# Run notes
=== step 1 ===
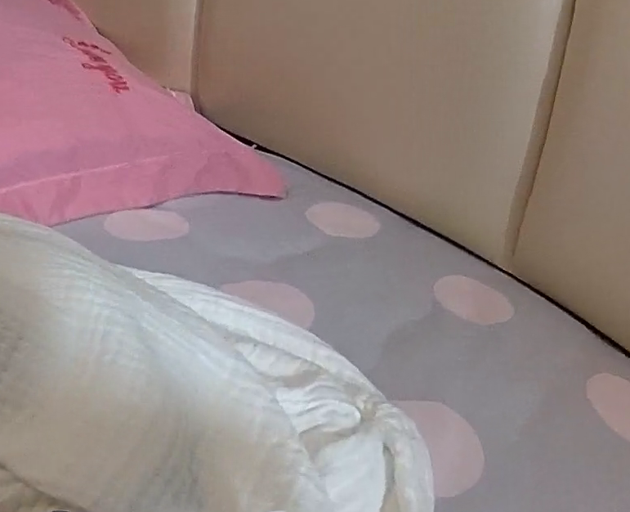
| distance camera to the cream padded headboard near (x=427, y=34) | 55.3 cm |
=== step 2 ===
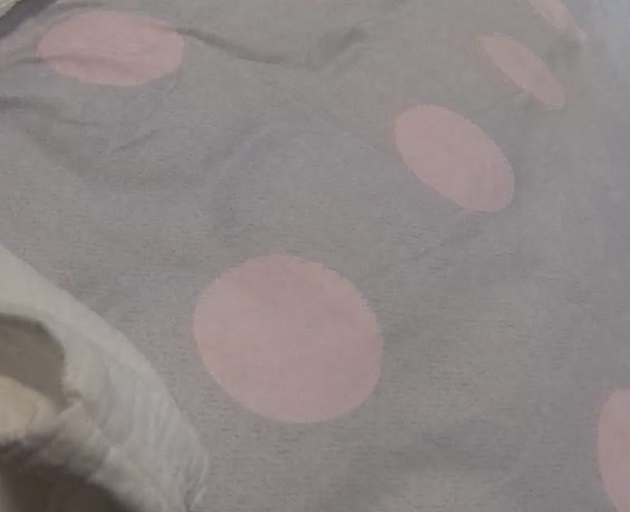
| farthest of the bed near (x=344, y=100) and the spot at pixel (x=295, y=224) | the bed near (x=344, y=100) |
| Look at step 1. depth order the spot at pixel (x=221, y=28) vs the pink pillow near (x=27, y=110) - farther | the spot at pixel (x=221, y=28) |
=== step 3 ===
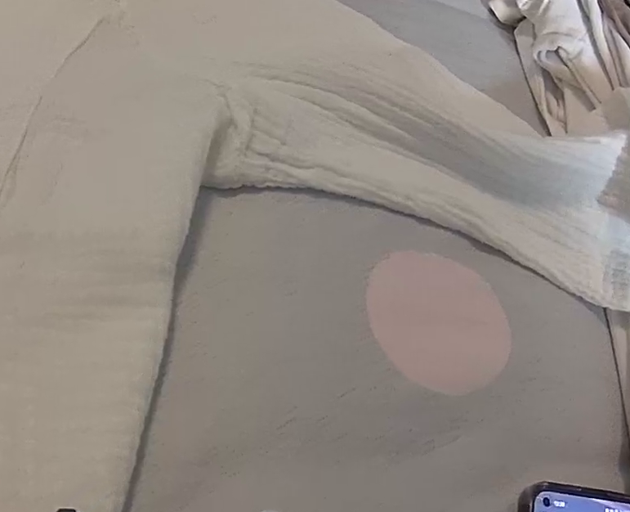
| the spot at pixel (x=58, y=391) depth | 19.8 cm |
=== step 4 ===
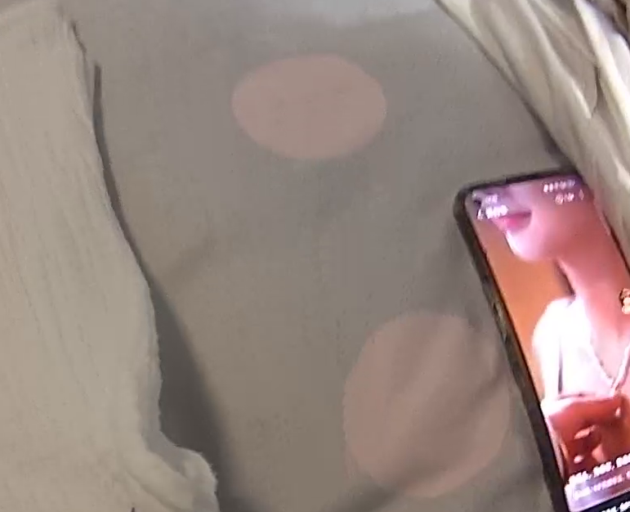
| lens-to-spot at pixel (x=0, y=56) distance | 31.3 cm |
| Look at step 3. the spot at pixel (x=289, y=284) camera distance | 25.7 cm |
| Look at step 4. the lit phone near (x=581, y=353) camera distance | 23.2 cm |
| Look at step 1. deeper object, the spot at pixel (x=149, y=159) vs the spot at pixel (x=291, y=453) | the spot at pixel (x=149, y=159) |
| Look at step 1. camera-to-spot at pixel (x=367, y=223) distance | 59.8 cm |
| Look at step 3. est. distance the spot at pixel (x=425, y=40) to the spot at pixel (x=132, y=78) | 21.1 cm |
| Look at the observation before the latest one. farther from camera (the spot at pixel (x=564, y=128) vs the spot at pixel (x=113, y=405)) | the spot at pixel (x=564, y=128) |
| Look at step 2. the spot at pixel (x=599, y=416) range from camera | 27.2 cm |
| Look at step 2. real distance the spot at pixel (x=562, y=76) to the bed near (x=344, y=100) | 22.8 cm |
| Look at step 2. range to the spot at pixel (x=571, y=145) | 38.4 cm |
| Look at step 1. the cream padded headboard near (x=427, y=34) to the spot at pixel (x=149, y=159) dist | 28.6 cm |
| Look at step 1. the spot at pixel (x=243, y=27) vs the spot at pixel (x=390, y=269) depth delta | 19.0 cm |
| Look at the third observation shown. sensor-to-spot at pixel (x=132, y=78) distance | 29.2 cm |
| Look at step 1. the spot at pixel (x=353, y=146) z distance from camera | 65.4 cm |
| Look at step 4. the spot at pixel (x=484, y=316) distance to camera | 24.6 cm |
